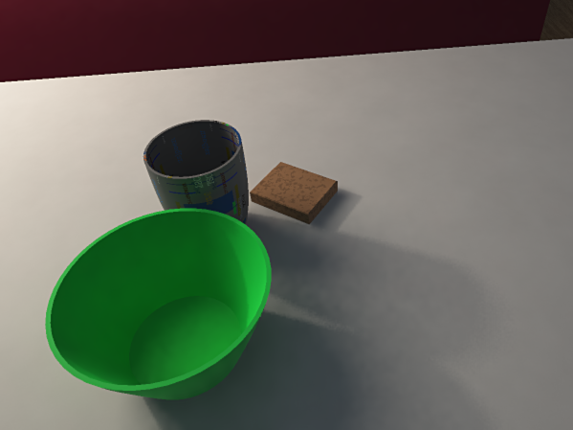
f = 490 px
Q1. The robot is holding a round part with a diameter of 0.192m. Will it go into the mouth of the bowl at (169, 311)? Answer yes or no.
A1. no

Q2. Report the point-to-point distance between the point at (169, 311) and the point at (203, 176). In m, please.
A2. 0.111

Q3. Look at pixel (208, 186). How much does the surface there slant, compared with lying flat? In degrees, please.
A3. 90

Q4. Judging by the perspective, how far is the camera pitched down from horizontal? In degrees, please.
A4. 44

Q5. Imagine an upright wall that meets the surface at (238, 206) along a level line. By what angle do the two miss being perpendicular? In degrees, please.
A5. 84

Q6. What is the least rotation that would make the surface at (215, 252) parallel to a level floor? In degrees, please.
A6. 68

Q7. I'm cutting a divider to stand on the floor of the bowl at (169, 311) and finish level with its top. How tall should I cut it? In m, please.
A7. 0.068

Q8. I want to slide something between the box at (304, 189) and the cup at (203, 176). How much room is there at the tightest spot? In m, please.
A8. 0.015

